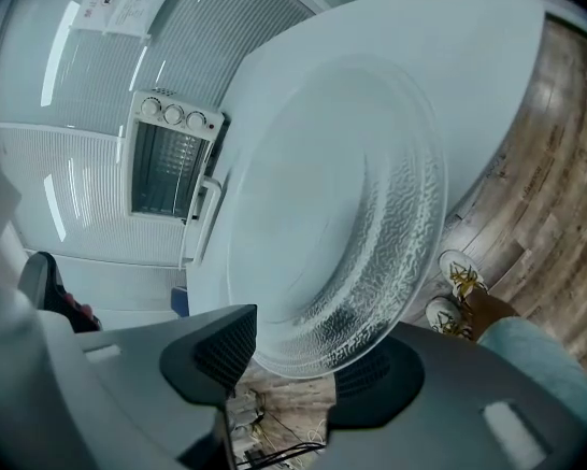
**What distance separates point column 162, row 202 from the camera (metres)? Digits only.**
0.524

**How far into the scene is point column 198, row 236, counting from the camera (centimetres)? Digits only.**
37.4

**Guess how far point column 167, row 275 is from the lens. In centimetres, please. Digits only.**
136.6

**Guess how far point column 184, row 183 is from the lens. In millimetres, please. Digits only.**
655

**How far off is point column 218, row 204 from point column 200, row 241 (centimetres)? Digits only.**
11.4

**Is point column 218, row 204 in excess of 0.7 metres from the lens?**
no

